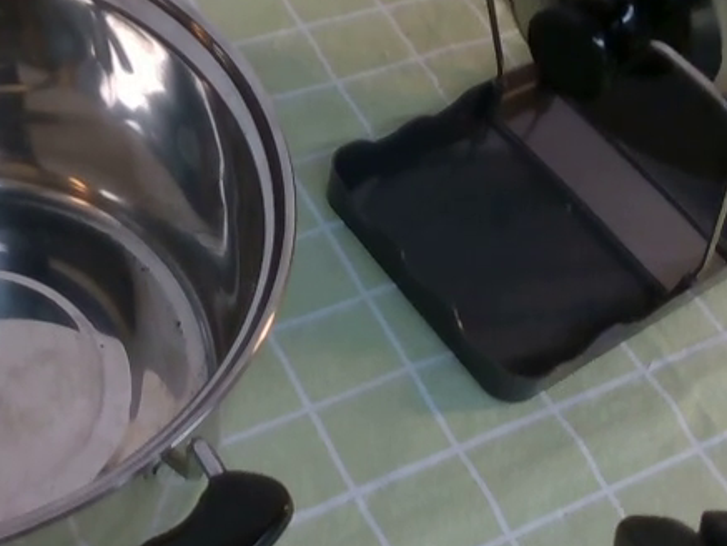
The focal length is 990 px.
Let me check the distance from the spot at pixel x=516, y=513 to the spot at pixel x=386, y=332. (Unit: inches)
3.8 inches
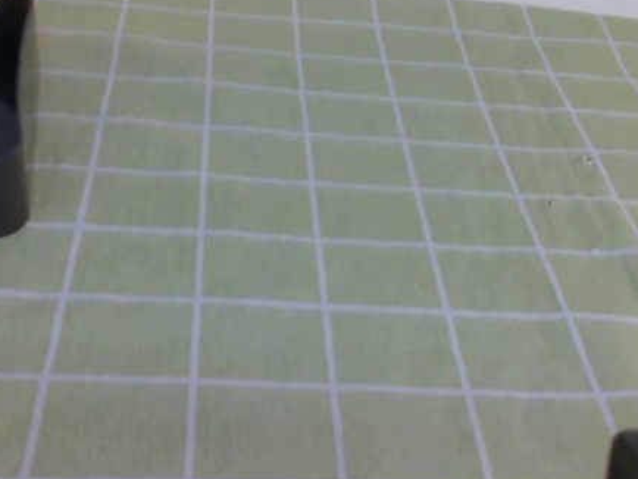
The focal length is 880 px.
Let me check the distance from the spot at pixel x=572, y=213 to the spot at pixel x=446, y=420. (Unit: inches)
5.8 inches
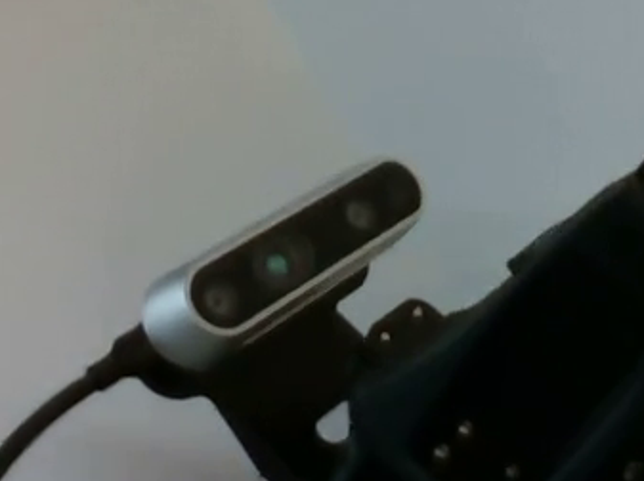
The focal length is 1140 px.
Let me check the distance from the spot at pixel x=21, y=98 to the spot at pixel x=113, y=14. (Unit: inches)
4.4 inches
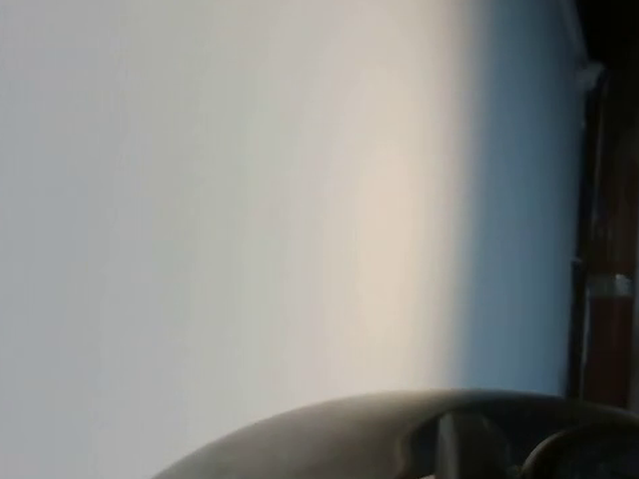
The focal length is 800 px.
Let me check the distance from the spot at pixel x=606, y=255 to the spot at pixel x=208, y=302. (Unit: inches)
81.4 inches
